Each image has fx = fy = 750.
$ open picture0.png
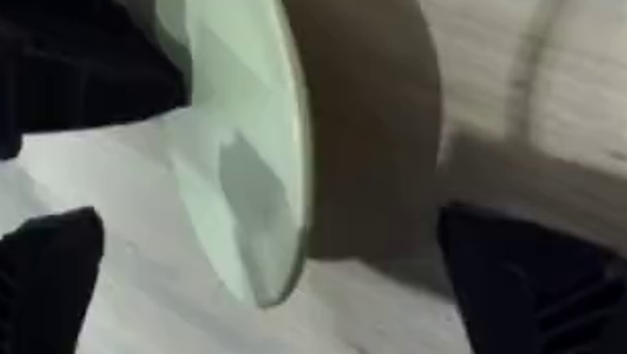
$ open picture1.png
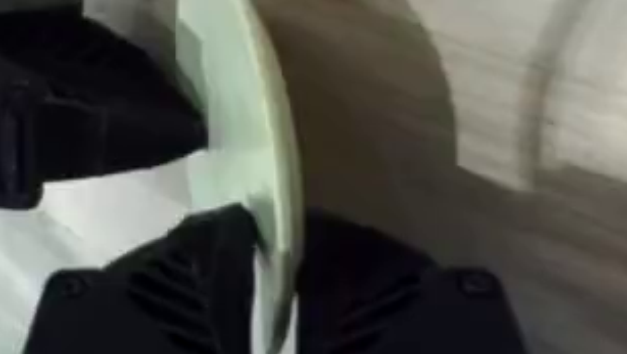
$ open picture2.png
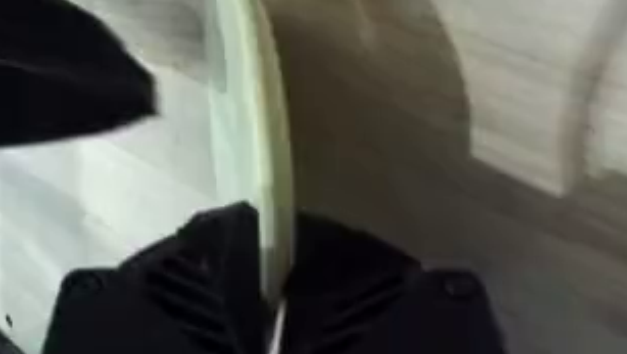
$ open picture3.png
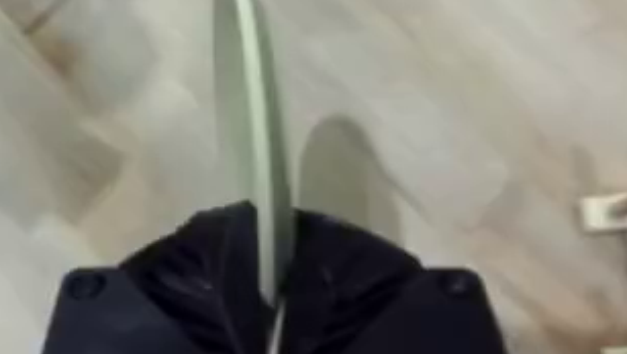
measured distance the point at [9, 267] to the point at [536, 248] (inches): 10.5
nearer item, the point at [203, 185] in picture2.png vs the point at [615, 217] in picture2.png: point at [615, 217] in picture2.png
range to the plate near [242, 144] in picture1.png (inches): 7.6
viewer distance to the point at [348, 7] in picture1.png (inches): 8.0
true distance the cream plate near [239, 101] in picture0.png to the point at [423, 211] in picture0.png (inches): 2.4
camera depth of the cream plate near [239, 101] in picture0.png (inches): 8.2
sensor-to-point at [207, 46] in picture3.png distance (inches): 15.7
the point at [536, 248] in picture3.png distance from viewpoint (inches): 14.3
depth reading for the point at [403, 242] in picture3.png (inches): 14.6
